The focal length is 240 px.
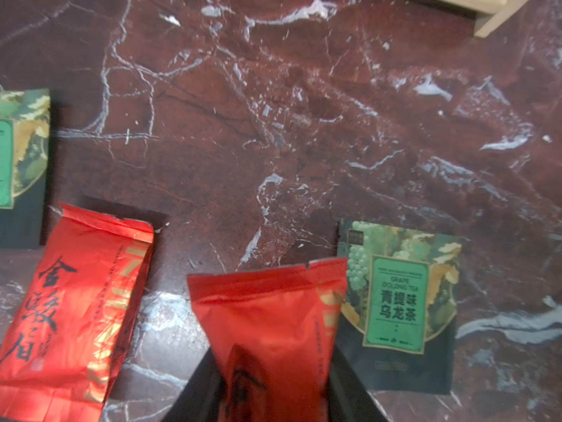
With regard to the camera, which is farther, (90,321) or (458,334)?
(458,334)

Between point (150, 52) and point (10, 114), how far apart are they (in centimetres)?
9.0

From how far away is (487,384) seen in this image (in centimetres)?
15.1

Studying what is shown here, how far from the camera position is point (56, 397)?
11.9 centimetres

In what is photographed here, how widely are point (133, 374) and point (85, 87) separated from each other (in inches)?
6.64

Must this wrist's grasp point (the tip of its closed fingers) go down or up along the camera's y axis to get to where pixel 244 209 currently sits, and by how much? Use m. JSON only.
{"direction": "up", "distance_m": 0.051}

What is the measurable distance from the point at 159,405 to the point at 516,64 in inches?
12.29

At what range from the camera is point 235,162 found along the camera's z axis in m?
0.151

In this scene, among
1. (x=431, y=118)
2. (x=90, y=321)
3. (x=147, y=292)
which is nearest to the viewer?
(x=90, y=321)

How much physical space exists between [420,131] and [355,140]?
45mm

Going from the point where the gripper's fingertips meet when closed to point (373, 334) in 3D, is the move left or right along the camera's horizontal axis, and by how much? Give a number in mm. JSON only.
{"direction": "right", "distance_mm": 58}

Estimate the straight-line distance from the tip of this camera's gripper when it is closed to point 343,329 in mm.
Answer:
64

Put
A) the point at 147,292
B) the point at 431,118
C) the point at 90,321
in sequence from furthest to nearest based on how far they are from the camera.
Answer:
1. the point at 431,118
2. the point at 147,292
3. the point at 90,321

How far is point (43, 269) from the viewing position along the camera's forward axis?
0.393ft

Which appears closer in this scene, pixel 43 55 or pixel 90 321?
pixel 90 321

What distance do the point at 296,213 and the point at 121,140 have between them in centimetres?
11.9

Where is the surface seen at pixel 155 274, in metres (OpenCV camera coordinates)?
(-0.077, 0.036, 0.142)

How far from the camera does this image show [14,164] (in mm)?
137

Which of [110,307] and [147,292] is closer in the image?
[110,307]

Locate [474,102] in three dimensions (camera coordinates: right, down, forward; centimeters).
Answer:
(13.3, -6.9, 16.6)

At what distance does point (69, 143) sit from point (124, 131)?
0.112ft

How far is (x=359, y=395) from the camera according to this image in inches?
2.52

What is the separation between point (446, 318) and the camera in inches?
5.96

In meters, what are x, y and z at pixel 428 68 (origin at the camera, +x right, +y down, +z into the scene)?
(0.102, -0.092, 0.166)

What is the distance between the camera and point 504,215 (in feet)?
0.530

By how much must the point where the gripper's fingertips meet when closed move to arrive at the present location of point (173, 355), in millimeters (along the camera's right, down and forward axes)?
(-61, 30, 43)

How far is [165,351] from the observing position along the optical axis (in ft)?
0.455
